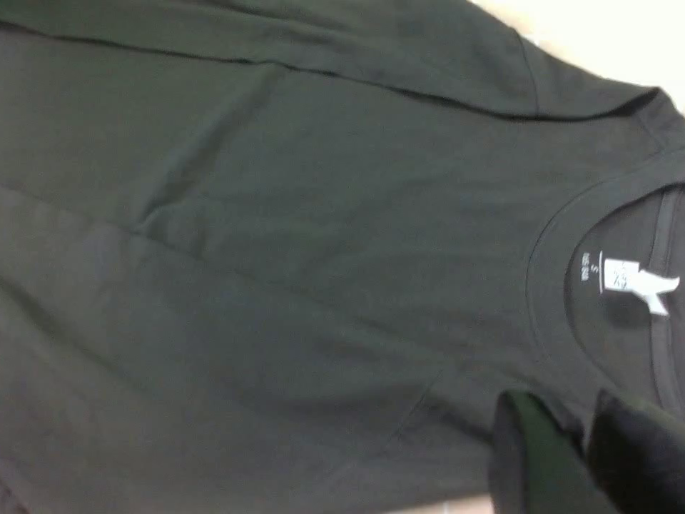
| the label @ (636, 281) camera depth | 37 centimeters. |
| camera depth of the shirt @ (247, 250) | 40 centimeters. |
| nearest pick (pixel (674, 238), pixel (288, 98)) | Pixel (674, 238). |
| camera depth of pixel (34, 185) | 44 centimeters. |
| farther from camera (pixel (259, 42) vs pixel (516, 171)) | Pixel (259, 42). |
